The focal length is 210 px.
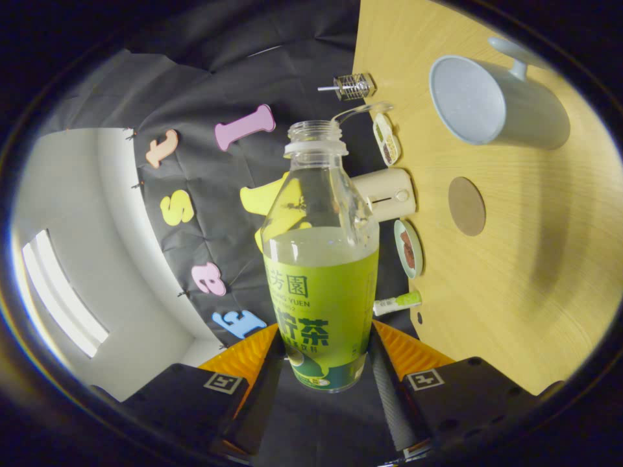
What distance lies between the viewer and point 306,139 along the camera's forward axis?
94 millimetres

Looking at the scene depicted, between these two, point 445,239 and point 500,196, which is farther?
point 445,239

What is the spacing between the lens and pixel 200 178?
0.842 meters

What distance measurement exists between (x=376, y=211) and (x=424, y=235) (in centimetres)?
19.1

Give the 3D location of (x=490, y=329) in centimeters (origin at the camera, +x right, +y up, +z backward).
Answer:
(33.7, -21.2, -24.0)

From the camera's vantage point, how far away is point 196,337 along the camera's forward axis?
133.3cm

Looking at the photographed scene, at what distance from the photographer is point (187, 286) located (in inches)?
43.09

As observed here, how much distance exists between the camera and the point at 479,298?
30.2 cm

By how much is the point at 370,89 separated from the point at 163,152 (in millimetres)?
1027

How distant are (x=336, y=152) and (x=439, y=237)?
1.686 ft

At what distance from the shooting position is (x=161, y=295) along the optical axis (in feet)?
3.868

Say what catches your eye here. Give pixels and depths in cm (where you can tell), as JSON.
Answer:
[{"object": "pale cup", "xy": [493, 100]}, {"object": "bottle", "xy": [321, 272], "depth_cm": 8.4}, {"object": "round brown coaster", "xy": [466, 205], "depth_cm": 31.2}, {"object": "table", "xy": [522, 292]}]

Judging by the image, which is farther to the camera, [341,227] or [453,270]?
[453,270]

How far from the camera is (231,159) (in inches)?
31.17

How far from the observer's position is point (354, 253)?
8.6 cm

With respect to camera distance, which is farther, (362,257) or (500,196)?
(500,196)

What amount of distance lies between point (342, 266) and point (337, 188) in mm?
40

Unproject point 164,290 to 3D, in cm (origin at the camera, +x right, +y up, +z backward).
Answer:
(-106.1, -45.5, -115.7)
